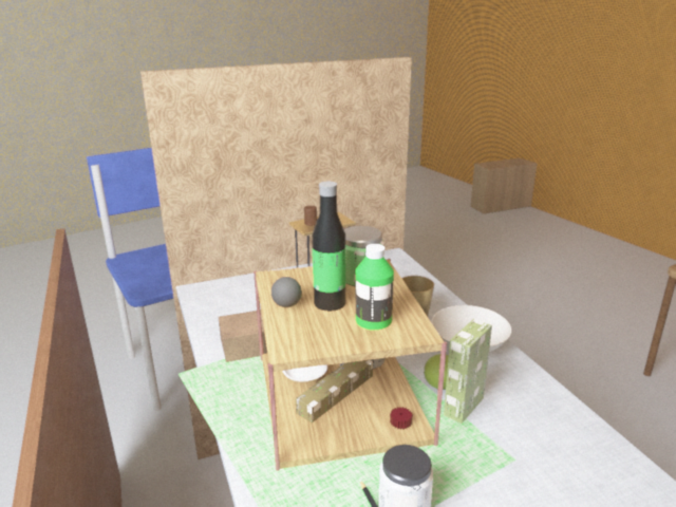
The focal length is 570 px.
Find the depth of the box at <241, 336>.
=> 125.4 cm.
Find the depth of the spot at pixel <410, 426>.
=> 105.9 cm.
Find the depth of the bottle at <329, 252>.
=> 99.2 cm.
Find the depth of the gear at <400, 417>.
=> 105.4 cm.
